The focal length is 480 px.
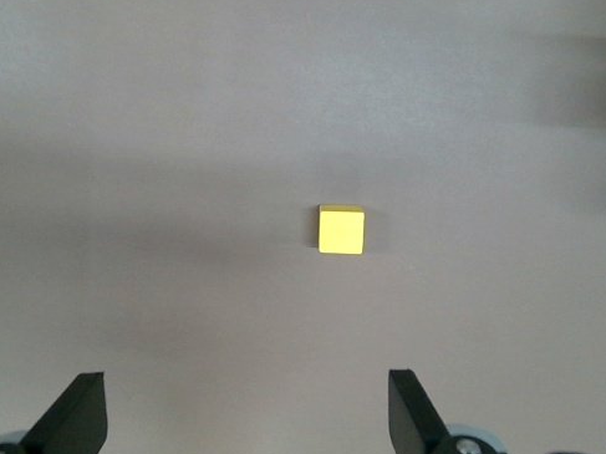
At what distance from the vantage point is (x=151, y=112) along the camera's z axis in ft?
1.872

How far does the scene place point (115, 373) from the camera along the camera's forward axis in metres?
0.645

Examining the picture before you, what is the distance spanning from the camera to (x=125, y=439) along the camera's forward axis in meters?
0.667

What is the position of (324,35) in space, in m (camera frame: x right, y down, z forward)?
(0.024, -0.223, 0.551)

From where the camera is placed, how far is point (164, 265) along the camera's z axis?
612mm

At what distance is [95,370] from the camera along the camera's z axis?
0.645 meters

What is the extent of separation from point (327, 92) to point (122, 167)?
0.880 feet

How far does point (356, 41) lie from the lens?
0.553 m

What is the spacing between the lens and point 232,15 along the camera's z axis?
1.791 feet

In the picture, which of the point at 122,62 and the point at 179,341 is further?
the point at 179,341

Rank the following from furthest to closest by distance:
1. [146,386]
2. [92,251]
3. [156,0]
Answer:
[146,386]
[92,251]
[156,0]

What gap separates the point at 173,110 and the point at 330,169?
203 millimetres

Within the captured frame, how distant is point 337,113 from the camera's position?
571 millimetres

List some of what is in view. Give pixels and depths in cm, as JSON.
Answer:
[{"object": "yellow block", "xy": [341, 230], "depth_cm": 55.7}]

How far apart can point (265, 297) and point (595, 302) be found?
1.354 ft

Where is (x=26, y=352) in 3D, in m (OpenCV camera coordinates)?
(-0.375, 0.171, 0.640)

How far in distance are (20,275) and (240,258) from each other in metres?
0.294

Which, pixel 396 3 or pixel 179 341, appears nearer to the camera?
pixel 396 3
